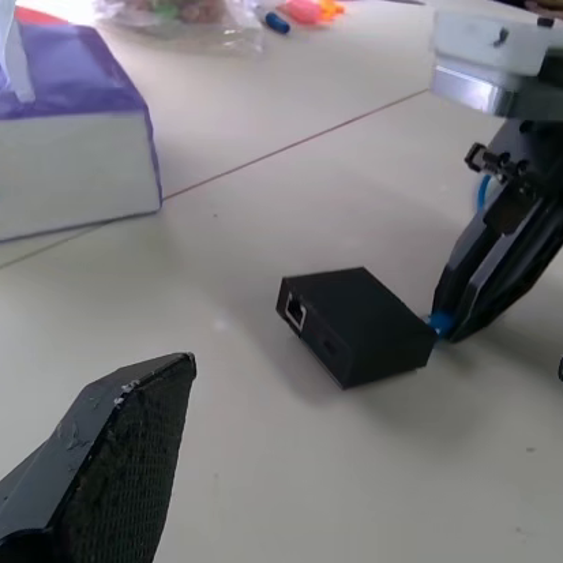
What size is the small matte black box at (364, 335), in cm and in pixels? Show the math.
Physical span ≈ 5.6 cm
Edge pixels: (304, 275), (401, 373)
Span in pixels = √((401 - 304)² + (373 - 275)²) = 138 px
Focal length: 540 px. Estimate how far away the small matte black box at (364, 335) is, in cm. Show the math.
Distance from the camera = focal length × physical span / span in pixels = 540 × 5.6 / 138 = 21.9 cm
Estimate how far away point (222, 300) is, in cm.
23.1
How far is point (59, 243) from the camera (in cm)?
25.0
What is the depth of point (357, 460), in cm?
18.4
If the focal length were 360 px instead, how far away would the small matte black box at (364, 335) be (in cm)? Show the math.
Distance from the camera = focal length × physical span / span in pixels = 360 × 5.6 / 138 = 14.6 cm
